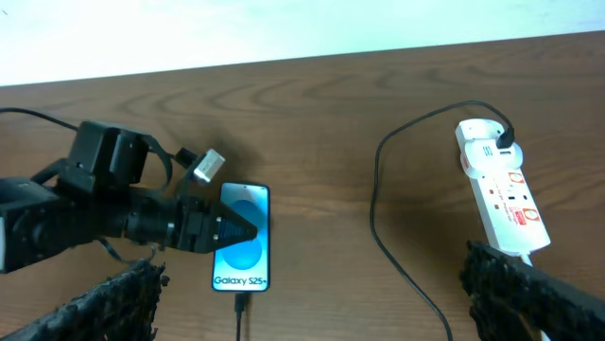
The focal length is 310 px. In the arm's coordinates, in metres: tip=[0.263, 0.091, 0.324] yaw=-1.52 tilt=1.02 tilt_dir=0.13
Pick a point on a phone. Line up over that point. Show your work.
Phone: at (240, 269)
Spot straight below the gripper: below the image
Gap right in the image ≈ -0.126 m
Gap up in the image ≈ 0.096 m
Image right, in the arm's axes = (cos(yaw), sin(yaw)) = (cos(-1.52), sin(-1.52)) = (0.051, -0.999)
Image up, in the arm's axes = (-sin(yaw), cos(yaw)) = (0.999, 0.051)
Move = gap right × image right + gap up × image up = -0.126 × (0.051, -0.999) + 0.096 × (0.999, 0.051) = (0.089, 0.131) m
Goal = tip + move = (0.263, 0.091) + (0.089, 0.131) = (0.352, 0.222) m
Length of the move = √(0.089² + 0.131²) = 0.158 m
Lined up to begin with (within 0.02 m)? 0.158 ≥ 0.02, so no
